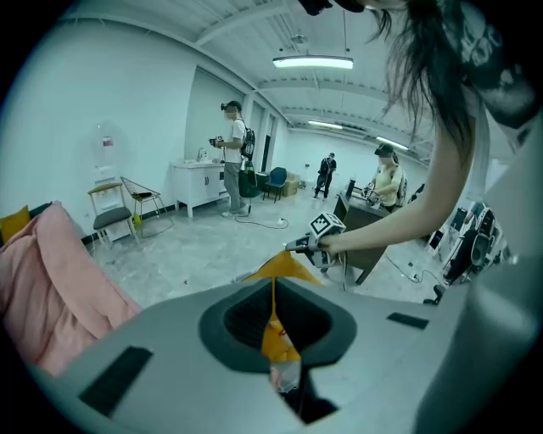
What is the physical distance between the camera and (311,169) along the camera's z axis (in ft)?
15.816

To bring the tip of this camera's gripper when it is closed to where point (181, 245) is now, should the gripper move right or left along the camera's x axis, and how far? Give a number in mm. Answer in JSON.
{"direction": "left", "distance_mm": 1004}

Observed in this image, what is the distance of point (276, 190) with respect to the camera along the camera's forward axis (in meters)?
3.388

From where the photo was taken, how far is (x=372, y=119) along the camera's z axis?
259.2cm

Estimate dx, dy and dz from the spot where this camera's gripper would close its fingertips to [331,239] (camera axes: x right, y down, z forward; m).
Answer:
(0.161, 0.018, 0.231)

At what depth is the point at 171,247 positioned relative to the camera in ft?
3.738

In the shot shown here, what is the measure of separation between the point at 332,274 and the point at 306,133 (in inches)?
200.13

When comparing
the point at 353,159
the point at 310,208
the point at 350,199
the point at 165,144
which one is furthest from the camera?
the point at 353,159

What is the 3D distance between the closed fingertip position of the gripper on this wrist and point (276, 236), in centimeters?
160.3

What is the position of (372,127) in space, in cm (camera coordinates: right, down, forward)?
(294.4, -257.6, 273.4)

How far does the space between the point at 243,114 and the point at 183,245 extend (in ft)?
10.529

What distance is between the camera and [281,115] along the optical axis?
3.861m

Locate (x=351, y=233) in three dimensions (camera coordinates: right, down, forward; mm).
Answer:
(221, 53, 319)

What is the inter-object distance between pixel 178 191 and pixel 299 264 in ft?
6.713

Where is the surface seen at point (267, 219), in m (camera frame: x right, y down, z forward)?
(-0.074, 0.088, 2.110)

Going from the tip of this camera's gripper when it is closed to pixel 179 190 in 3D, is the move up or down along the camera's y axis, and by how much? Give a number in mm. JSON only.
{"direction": "up", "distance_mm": 427}

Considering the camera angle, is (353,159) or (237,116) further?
(353,159)

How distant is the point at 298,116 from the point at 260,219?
3978mm

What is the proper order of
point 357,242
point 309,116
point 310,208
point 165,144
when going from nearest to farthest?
point 357,242
point 165,144
point 310,208
point 309,116

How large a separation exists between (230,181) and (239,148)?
479mm

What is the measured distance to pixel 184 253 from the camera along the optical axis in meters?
1.120

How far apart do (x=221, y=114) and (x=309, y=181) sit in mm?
3890

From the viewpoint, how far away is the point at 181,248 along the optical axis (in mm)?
1161

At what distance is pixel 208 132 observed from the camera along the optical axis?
2.066 metres

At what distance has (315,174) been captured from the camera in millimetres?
4809

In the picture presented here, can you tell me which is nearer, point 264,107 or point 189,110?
point 189,110
